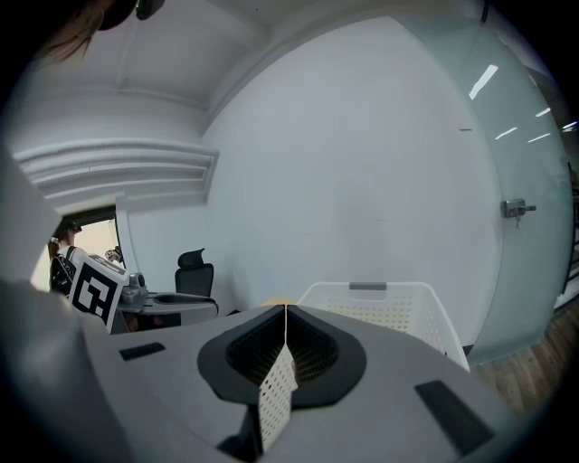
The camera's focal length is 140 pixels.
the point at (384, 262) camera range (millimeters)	650
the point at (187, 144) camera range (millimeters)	924
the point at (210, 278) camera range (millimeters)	1018
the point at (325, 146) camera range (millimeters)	694
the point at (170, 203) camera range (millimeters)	1229
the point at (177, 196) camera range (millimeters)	1292
